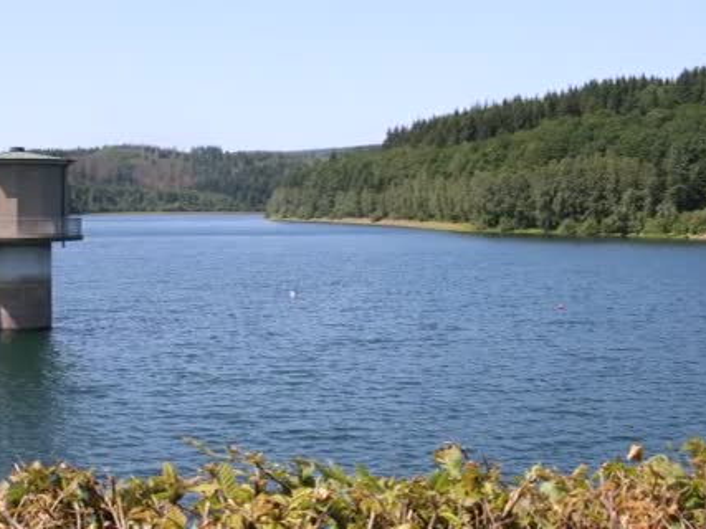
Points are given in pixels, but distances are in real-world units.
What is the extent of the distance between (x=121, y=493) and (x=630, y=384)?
135ft

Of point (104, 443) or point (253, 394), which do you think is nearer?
point (104, 443)

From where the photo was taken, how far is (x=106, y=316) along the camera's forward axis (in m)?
73.2

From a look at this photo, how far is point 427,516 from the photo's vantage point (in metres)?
8.27

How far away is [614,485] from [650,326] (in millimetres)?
61560

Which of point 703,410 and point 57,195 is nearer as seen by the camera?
point 703,410

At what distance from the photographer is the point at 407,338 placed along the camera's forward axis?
207 ft

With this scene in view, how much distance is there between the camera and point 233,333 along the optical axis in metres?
65.4

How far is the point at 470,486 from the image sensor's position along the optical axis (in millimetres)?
8600

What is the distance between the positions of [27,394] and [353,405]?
1311 cm

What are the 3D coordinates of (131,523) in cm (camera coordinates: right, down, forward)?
(-150, 176, 815)

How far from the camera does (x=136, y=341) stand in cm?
6084

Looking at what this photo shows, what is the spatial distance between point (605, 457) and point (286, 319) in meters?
40.5

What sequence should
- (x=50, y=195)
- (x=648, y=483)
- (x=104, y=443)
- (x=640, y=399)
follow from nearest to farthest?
(x=648, y=483) → (x=104, y=443) → (x=640, y=399) → (x=50, y=195)

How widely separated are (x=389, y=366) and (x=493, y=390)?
7.79m

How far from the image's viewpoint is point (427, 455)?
3425 cm

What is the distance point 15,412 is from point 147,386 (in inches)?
235

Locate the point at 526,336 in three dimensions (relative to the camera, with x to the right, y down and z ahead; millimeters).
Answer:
(9175, 3802, 63387)

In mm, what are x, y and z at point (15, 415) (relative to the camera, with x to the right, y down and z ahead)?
(-11736, 5265, 41774)

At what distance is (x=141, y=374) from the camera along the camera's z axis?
164 ft

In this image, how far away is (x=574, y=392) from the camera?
45108 millimetres

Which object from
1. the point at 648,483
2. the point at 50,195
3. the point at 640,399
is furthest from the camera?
the point at 50,195

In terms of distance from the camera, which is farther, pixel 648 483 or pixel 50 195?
pixel 50 195
